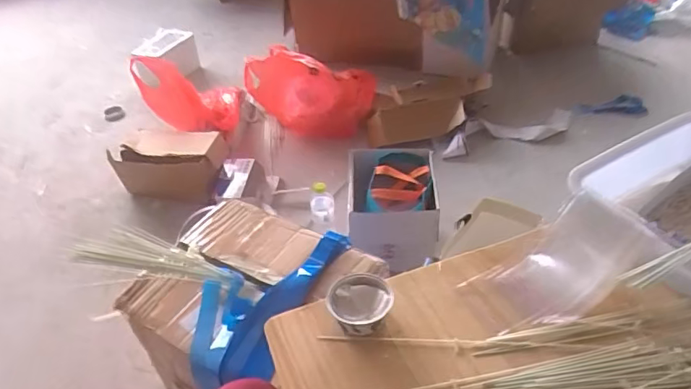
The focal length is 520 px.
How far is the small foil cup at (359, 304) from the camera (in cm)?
68.1
